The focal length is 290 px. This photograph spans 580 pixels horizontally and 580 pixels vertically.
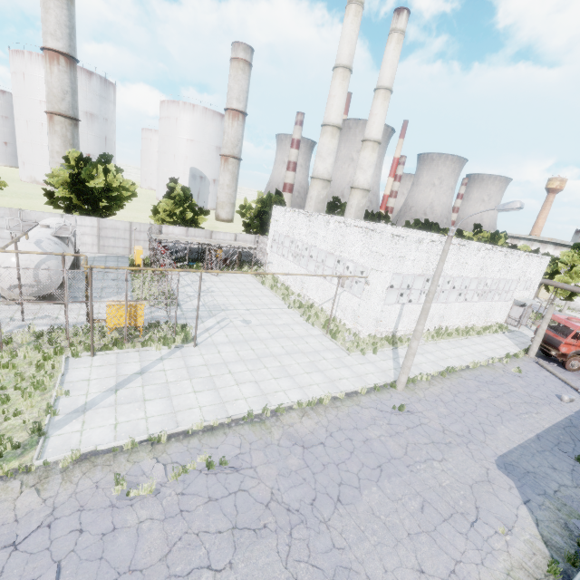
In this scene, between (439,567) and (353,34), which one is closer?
(439,567)

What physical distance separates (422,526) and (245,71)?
87.7m

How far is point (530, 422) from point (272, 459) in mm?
14228

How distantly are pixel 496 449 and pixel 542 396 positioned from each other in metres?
8.62

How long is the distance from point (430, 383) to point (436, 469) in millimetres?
6768

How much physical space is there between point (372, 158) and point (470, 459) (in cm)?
3742

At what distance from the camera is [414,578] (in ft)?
25.0

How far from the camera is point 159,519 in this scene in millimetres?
7879

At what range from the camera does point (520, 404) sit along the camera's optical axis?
1683 cm

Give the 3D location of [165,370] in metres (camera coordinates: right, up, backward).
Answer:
(-6.04, -3.88, -14.05)

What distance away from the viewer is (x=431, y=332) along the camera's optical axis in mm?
25844

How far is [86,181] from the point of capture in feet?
101

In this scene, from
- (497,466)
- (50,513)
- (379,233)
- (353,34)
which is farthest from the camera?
(353,34)

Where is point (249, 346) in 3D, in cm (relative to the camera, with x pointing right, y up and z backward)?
(-246, -345, -1766)

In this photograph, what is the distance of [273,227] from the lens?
34.3 meters

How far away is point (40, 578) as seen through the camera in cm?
633

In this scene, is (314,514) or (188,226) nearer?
(314,514)

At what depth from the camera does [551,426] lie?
603 inches

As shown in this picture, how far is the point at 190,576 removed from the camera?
6.85 meters

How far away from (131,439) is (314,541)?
666 cm

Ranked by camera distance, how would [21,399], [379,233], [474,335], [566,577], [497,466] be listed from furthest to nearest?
[474,335]
[379,233]
[497,466]
[21,399]
[566,577]

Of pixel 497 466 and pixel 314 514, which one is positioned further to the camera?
pixel 497 466

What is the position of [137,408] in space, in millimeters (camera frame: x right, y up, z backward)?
(-6039, -4677, -11469)
